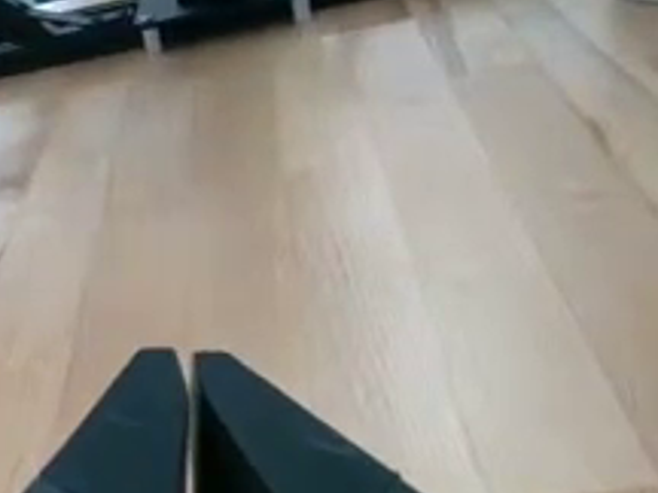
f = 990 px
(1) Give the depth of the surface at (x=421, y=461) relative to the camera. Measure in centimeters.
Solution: 32.3cm
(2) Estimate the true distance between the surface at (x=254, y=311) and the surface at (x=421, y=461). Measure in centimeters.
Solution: 11.2cm
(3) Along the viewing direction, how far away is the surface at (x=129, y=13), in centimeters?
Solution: 73.3cm
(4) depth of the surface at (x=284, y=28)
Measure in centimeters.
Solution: 73.0cm
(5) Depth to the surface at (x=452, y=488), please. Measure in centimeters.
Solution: 31.1cm
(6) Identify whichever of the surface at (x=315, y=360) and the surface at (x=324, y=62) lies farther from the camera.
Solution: the surface at (x=324, y=62)
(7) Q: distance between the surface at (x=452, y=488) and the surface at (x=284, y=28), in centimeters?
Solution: 48.3cm
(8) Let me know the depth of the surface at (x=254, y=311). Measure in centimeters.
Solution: 41.0cm
